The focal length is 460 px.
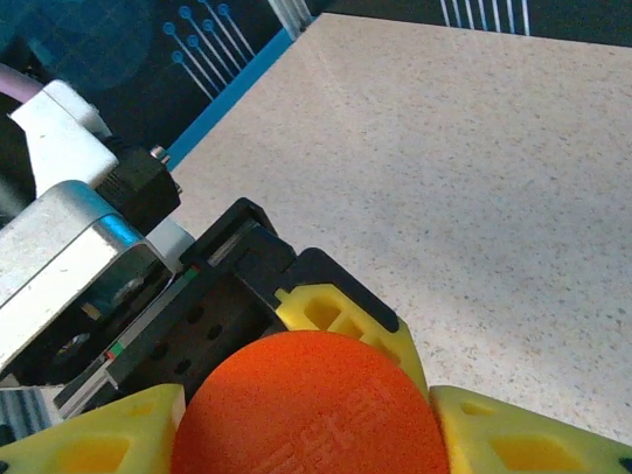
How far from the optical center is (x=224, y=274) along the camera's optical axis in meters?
0.155

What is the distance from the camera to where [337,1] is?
72.7 cm

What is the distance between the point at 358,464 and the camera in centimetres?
7.2

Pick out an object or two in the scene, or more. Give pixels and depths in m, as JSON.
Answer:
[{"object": "cap", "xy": [307, 441], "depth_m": 0.074}]

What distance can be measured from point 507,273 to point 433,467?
1.137ft

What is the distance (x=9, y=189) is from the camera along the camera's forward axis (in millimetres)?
159

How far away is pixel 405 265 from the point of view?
1.432 feet

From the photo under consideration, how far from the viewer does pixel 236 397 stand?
0.079 meters

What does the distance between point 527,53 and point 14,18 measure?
0.632 meters

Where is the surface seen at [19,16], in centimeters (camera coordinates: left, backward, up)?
(38.5, -57.9, 28.6)

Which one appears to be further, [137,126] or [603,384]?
[137,126]

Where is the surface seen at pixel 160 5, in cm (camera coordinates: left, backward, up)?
(23.5, -68.1, 35.0)

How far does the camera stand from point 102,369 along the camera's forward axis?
0.149 metres

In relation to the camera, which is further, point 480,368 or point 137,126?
point 137,126

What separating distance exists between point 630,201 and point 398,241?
0.194m

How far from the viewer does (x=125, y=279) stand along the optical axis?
0.105m

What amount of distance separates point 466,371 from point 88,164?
0.329 meters

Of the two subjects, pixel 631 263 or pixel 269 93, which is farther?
pixel 269 93
